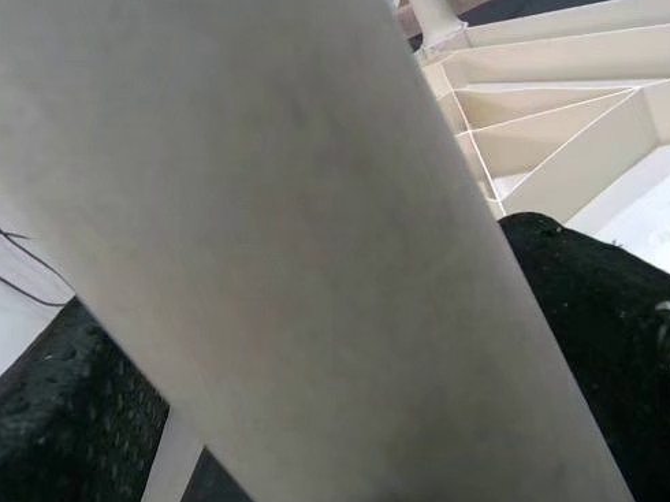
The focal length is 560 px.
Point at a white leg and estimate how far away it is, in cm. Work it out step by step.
Position in the image: (301, 223)
Opposite edges: (82, 301), (444, 120)
Apparent span = √((444 - 82)² + (301 - 120)²) = 405 px
True span ≈ 4.3 cm
Distance from the camera = focal length × true span / apparent span = 560 × 4.3 / 405 = 5.9 cm
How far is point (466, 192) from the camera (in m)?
0.061
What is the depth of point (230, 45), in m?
0.051
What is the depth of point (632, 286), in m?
0.065
